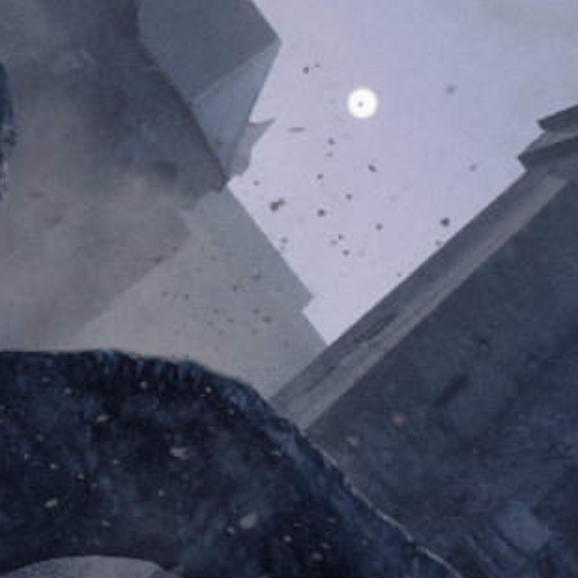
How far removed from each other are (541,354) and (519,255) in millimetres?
2010

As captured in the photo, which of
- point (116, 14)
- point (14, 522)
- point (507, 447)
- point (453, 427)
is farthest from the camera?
point (116, 14)

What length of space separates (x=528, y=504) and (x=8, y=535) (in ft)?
24.9

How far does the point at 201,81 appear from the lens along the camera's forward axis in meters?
16.9

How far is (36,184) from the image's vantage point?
15808 millimetres

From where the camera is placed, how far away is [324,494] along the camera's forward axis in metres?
4.85

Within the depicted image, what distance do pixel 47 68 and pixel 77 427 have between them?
495 inches

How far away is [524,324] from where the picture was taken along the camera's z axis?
39.6 feet

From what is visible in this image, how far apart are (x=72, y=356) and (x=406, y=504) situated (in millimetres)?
8507

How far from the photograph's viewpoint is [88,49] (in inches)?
625

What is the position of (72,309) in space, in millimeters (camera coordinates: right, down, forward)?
(-5825, 406, 16943)

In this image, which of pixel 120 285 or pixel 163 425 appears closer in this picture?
pixel 163 425

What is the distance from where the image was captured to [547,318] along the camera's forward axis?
12175 mm

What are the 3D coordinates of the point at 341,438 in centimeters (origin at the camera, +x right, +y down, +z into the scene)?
(97, 254, 1119)

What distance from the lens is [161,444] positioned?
4635 mm

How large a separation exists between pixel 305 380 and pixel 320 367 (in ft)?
1.40

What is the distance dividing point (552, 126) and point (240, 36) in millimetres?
10214

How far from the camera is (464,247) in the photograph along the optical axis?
44.9 feet

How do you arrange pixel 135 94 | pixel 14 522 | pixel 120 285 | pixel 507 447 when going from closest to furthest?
1. pixel 14 522
2. pixel 507 447
3. pixel 135 94
4. pixel 120 285

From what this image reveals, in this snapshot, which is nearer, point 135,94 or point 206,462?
point 206,462

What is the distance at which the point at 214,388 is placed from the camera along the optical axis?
4773 mm

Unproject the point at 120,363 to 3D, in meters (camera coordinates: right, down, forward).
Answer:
(-1.20, 0.50, 4.58)

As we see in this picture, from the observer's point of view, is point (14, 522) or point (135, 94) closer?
point (14, 522)
